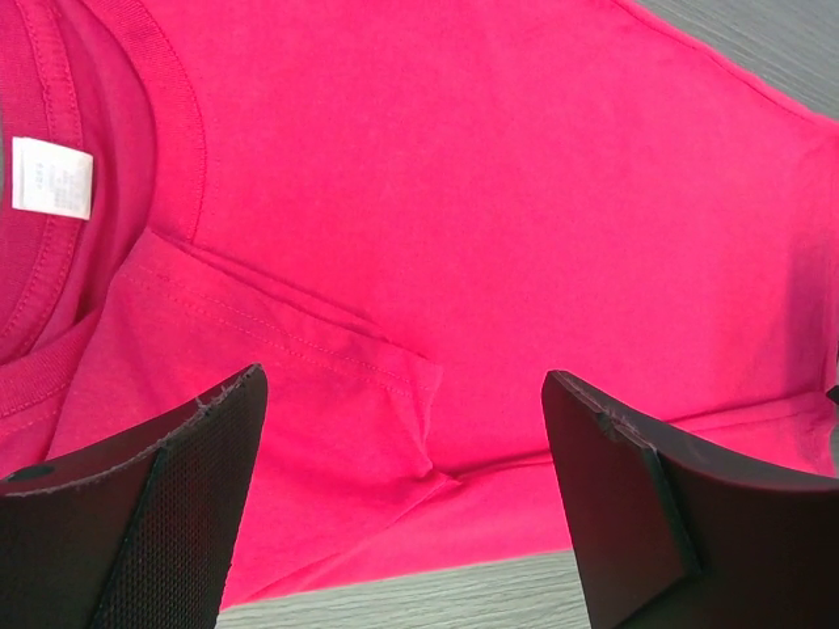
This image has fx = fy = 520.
1. Distance the end effector must still advance to come level with the white label?
about 7.6 cm
2. The white label, left or right of the fingertips, and how much?
left 12.9 cm
3. From the tips of the fingers, how far forward along the approach axis is the pink fabric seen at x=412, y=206?
about 13.7 cm
